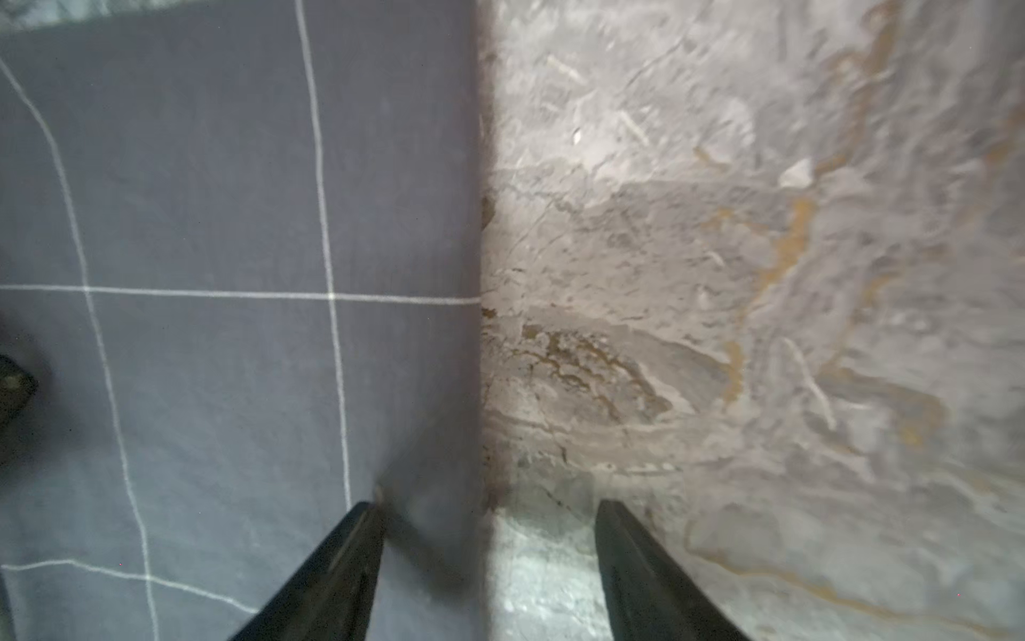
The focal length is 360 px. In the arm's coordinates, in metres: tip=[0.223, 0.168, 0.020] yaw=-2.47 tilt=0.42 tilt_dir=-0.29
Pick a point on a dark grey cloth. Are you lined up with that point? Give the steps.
Dark grey cloth: at (172, 448)
Where the gripper would land: (509, 498)
Offset right in the picture ~ -0.104 m
Offset up in the picture ~ 0.010 m
Picture right, in the arm's axes = (cos(yaw), sin(yaw)) = (cos(-2.47), sin(-2.47)) = (-0.783, -0.622)
Picture up, in the arm's axes = (-sin(yaw), cos(yaw)) = (0.622, -0.783)
Move = offset right * picture right + offset up * picture up = -0.104 * (-0.783, -0.622) + 0.010 * (0.622, -0.783) = (0.088, 0.057) m
Target = tip + move = (0.223, 0.168) + (0.088, 0.057) = (0.311, 0.225) m
Length of the move = sqrt(0.088**2 + 0.057**2) = 0.105 m
Lined up (within 0.02 m)? 0.105 >= 0.02, so no
